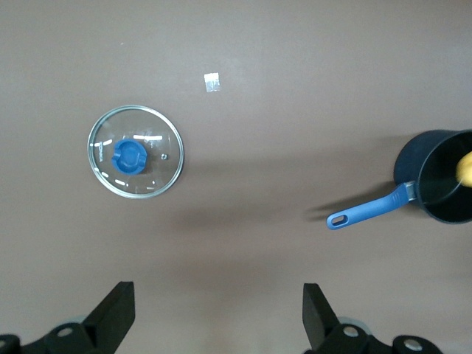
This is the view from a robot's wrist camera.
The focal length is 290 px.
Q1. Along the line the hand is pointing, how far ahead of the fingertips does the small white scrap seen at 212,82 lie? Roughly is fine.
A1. 357 mm.

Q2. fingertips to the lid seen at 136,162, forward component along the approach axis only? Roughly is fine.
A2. 321 mm.

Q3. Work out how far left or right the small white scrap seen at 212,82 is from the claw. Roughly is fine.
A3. 37 mm left.

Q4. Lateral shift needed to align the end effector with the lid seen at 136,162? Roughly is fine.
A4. 162 mm left.

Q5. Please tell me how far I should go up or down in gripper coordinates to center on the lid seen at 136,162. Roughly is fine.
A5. 64 mm up.

